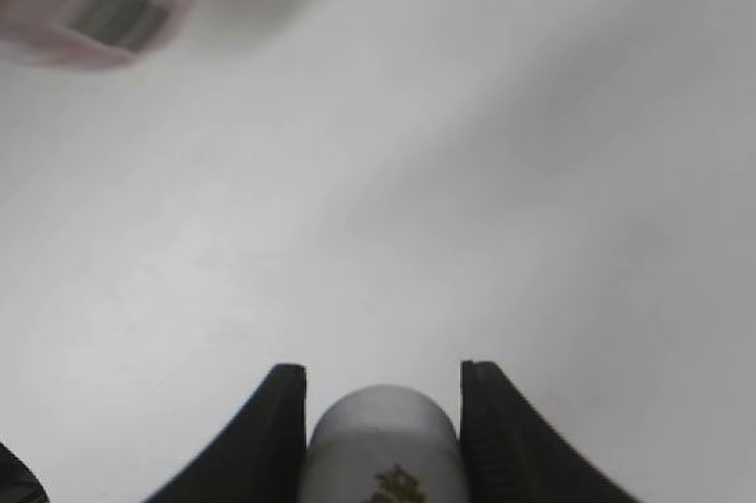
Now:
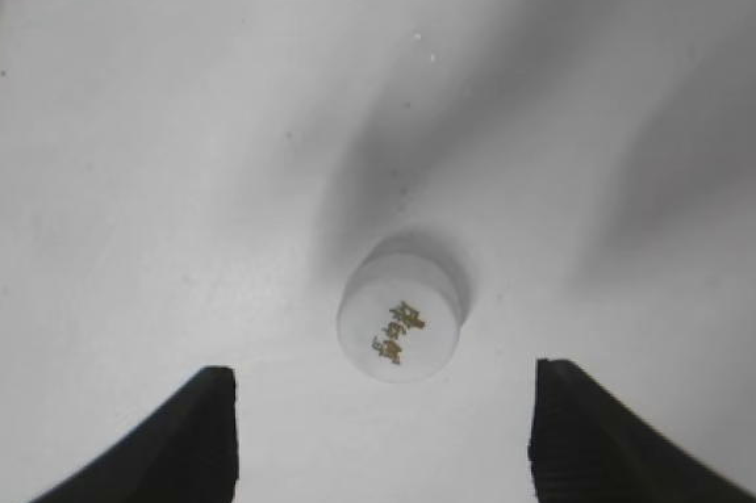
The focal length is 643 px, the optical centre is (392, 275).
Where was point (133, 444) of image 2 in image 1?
on the gripper
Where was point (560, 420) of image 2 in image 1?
on the gripper
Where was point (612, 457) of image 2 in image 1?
on the gripper
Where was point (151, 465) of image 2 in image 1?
on the gripper
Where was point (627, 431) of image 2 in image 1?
on the gripper
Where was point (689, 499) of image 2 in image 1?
on the gripper
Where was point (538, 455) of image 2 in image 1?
on the gripper
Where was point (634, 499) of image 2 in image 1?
on the gripper
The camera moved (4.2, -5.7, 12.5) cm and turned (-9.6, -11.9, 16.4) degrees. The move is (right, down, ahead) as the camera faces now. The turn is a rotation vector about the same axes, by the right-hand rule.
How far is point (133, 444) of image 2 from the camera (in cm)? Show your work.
In image 1: it moves with the camera, so can't triangulate
Estimated depth ≈ 8.9 cm
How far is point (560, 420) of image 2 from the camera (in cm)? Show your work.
In image 1: it moves with the camera, so can't triangulate
Estimated depth ≈ 10.3 cm
